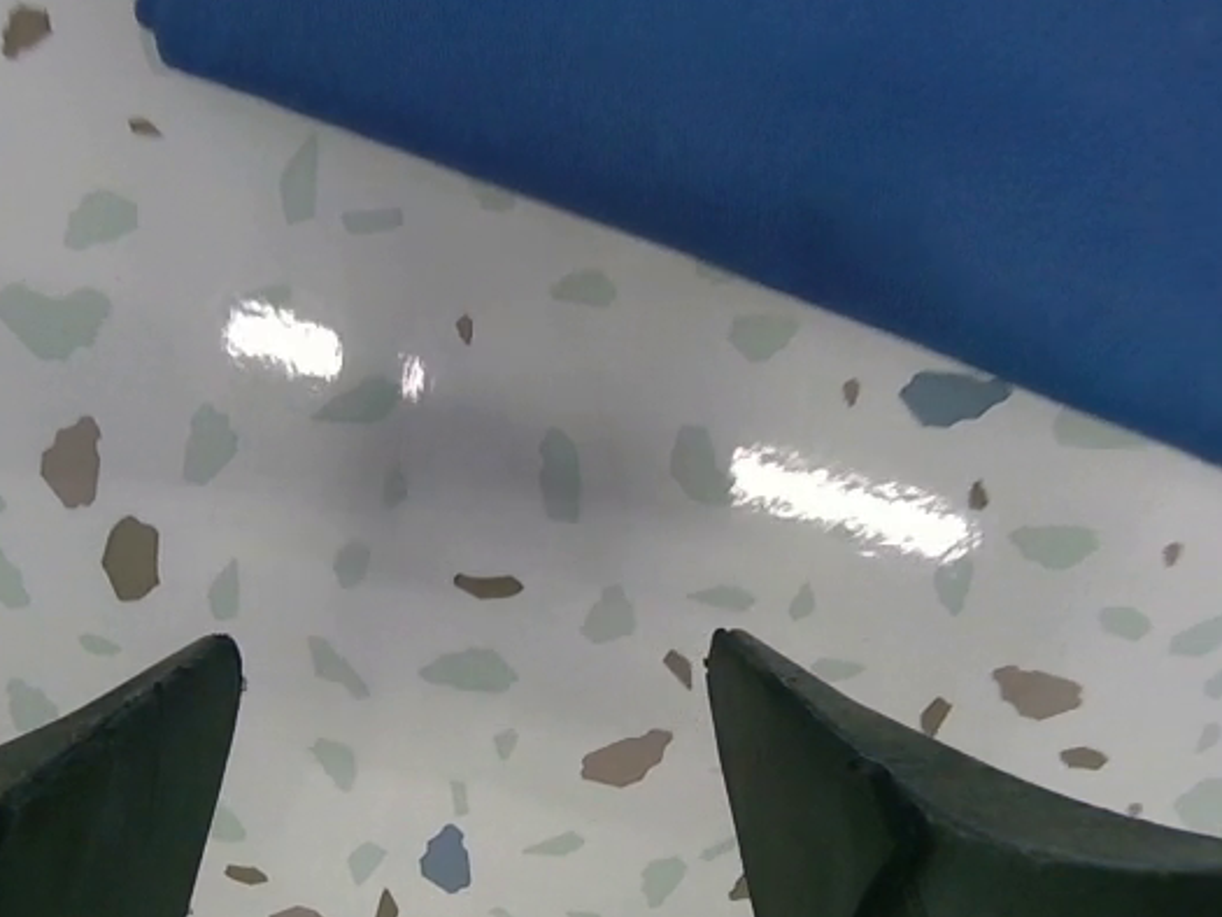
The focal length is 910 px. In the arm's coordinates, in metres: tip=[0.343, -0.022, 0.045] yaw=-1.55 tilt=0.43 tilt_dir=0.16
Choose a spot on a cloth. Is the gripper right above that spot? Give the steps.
Cloth: pixel (971, 143)
Where the gripper would land: (494, 537)
Gap right in the picture ≈ 0.078 m
Gap up in the picture ≈ 0.076 m
Picture right, in the arm's axes = (cos(yaw), sin(yaw)) = (cos(-1.55), sin(-1.55)) = (0.021, -1.000)
Picture up, in the arm's axes = (-sin(yaw), cos(yaw)) = (1.000, 0.021)
Move = gap right × picture right + gap up × picture up = 0.078 × (0.021, -1.000) + 0.076 × (1.000, 0.021) = (0.078, -0.076) m
Goal = tip + move = (0.343, -0.022) + (0.078, -0.076) = (0.421, -0.098) m
Distance to move = √(0.078² + (-0.076)²) = 0.109 m
Lined up (within 0.02 m)? 0.109 ≥ 0.02, so no
